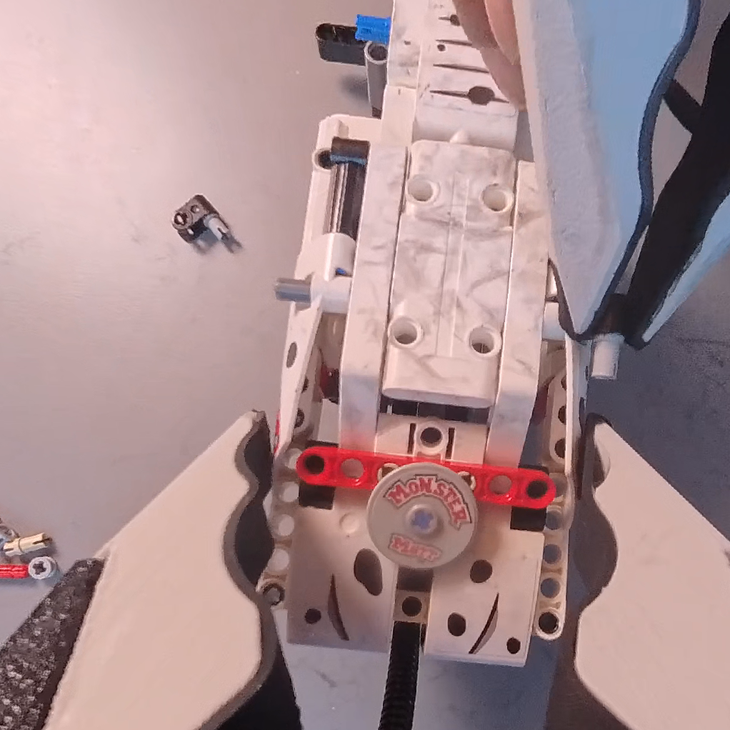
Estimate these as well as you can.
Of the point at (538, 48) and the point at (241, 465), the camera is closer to the point at (538, 48).
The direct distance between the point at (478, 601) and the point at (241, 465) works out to 5.9 centimeters.
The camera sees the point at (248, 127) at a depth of 23.7 centimeters.
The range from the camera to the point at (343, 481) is 12.2 centimeters.
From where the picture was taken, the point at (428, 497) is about 11.7 centimeters away.
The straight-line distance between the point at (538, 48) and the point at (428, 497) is 7.8 centimeters.
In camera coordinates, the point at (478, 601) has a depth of 11.9 centimeters.
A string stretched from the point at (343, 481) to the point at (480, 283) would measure 5.0 centimeters.
